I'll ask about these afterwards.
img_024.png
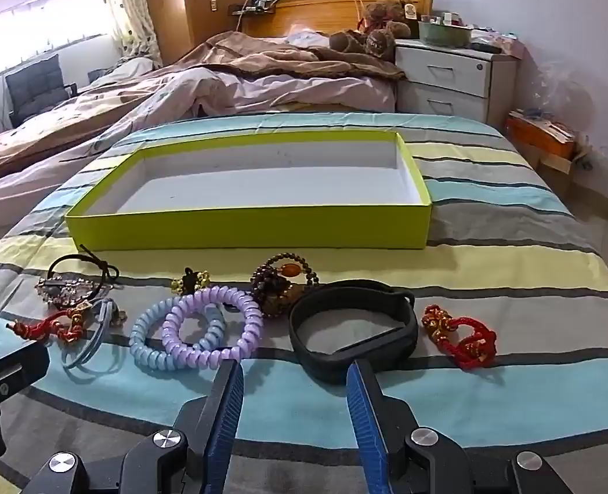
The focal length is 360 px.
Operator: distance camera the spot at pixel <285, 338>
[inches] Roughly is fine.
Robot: approx. 7 inches
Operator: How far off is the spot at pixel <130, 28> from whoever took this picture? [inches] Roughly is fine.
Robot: approx. 89 inches
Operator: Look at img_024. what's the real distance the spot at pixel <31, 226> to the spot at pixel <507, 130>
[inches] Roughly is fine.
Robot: approx. 61 inches
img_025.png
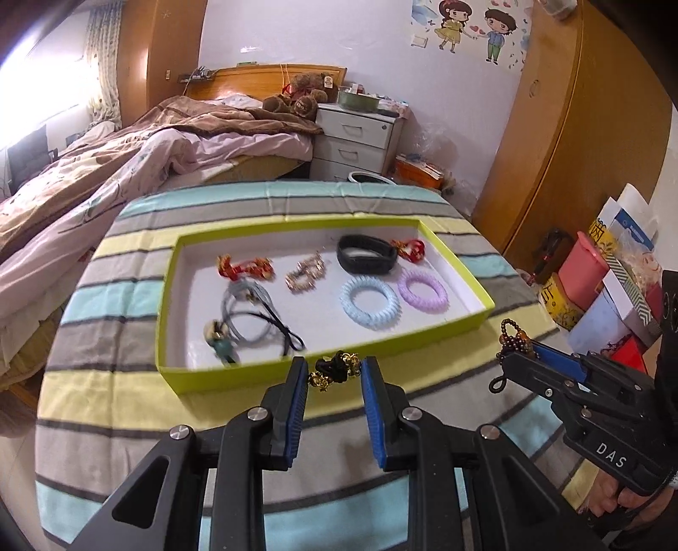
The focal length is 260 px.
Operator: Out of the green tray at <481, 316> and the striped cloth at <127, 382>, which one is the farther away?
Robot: the green tray
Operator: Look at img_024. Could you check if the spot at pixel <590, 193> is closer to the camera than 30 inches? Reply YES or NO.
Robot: NO
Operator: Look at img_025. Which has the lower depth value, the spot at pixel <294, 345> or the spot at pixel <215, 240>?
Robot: the spot at pixel <294, 345>
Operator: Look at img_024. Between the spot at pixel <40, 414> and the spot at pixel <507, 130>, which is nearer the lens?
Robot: the spot at pixel <40, 414>
